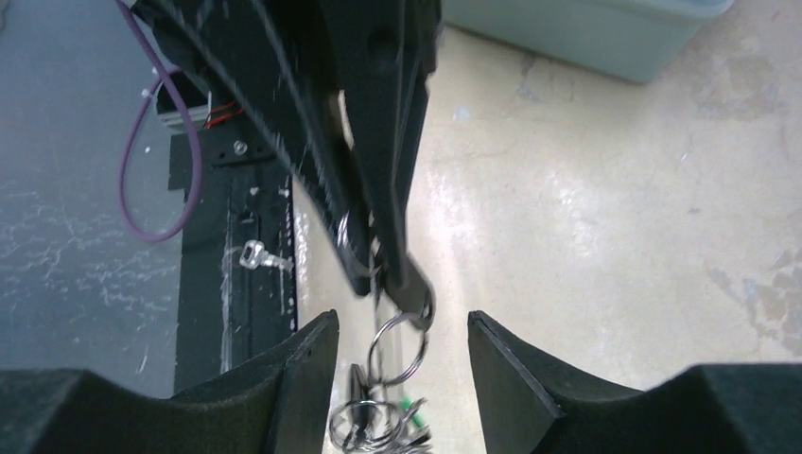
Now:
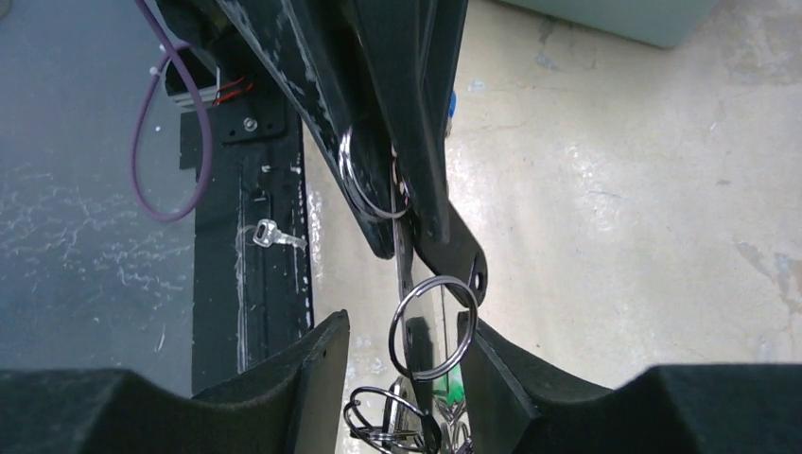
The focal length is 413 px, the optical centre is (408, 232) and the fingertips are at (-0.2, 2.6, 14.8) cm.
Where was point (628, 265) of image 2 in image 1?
[606, 289]
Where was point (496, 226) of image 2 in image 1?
[479, 250]
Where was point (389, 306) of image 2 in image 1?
[367, 334]
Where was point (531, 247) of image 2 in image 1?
[513, 271]
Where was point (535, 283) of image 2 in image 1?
[516, 306]
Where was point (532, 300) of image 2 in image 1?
[514, 322]
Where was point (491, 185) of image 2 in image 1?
[474, 211]
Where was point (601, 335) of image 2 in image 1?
[580, 358]
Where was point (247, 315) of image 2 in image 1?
[232, 336]
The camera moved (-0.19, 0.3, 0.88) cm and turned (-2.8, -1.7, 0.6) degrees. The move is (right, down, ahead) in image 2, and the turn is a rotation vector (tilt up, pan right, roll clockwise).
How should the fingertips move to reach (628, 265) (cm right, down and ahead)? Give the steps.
In image 1: (606, 289)
Lens distortion: small
With the camera's turn undone = (606, 289) rotated by (2.8, 1.7, -0.6) degrees = (621, 267)
Parallax in x = 621 - 628 = -7 px, too small to triangulate
Depth: about 34.2 cm
Right of the camera: about 18.4 cm
Down from the camera: about 2.7 cm
Offset = (right, down, depth) - fingertips = (18.4, 2.7, 34.2) - (-0.2, 2.6, 14.8) = (18.6, 0.1, 19.4) cm
Would closing now pinch that exact spot? no
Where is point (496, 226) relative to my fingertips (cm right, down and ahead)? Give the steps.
In image 1: (479, 250)
Lens distortion: small
With the camera's turn undone = (479, 250) rotated by (2.8, 1.7, -0.6) degrees = (492, 229)
Parallax in x = 492 - 496 = -4 px, too small to triangulate
Depth: about 36.6 cm
Right of the camera = (x - centre x) * depth / focal length = (496 - 408) * 36.6 / 413 = 7.8 cm
Down from the camera = (y - centre y) * depth / focal length = (226 - 232) * 36.6 / 413 = -0.5 cm
Offset = (right, down, depth) - fingertips = (7.8, -0.5, 36.6) - (-0.2, 2.6, 14.8) = (8.0, -3.1, 21.8) cm
Would closing now pinch that exact spot? no
